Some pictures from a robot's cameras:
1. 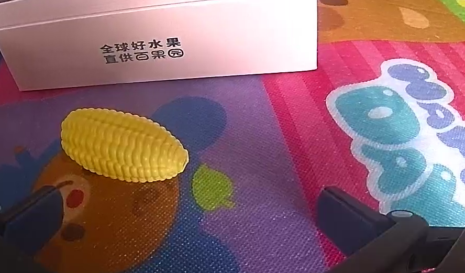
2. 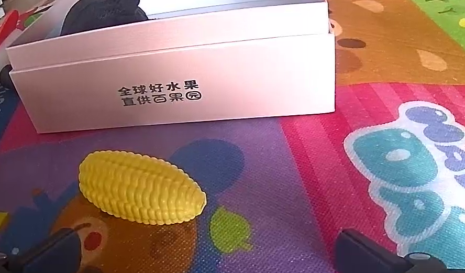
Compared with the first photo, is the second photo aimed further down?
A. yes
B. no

B

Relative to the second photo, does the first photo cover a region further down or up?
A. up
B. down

B

